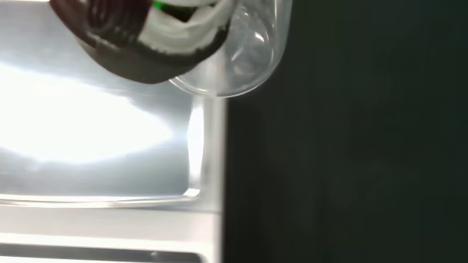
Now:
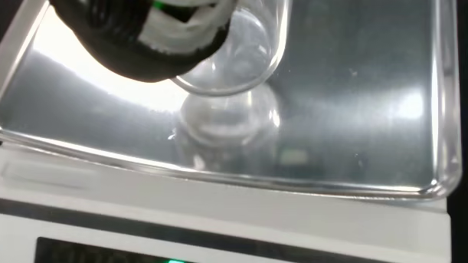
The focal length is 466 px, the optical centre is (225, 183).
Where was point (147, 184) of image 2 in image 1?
out of view
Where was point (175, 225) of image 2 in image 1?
[17, 245]
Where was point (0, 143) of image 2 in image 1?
out of view
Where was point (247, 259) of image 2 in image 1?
out of view
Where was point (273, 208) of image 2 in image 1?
[92, 223]
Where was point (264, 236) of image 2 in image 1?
[86, 245]
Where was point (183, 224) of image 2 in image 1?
[23, 243]
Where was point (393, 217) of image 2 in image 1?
[178, 219]
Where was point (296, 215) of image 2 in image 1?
[109, 226]
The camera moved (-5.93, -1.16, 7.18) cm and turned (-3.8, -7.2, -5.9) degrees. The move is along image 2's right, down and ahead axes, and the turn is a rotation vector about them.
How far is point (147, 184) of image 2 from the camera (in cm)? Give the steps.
Match in image 1: out of view, so can't triangulate
Depth: about 19.6 cm
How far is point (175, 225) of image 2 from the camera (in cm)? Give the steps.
Match in image 1: (17, 245)
Lens distortion: small
Without the rotation = (17, 245) rotated by (3.8, 7.2, 5.9) degrees = (81, 194)
Disparity in x = 81 - 175 = -94 px
Pixels from centre = 81 - 225 = -144 px
Depth = (focal length * move right - pixels from centre * move ahead) / disparity = (466 * (-5.93) - (-144) * 7.18) / (-94) = (-2763.38 - (-1033.92)) / (-94) = -1729.46 / (-94) = 18.4 cm
